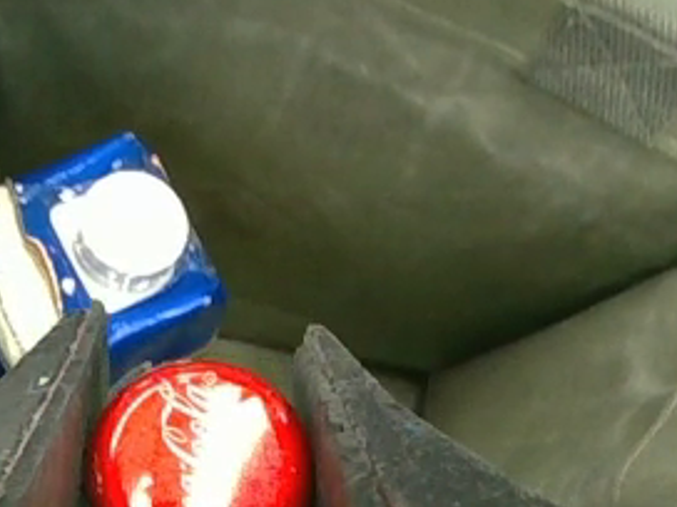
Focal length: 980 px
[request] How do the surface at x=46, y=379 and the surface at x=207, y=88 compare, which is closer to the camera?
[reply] surface at x=46, y=379
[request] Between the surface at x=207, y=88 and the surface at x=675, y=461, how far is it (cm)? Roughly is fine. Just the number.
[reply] 16
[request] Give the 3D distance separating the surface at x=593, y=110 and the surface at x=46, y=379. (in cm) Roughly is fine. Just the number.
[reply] 19
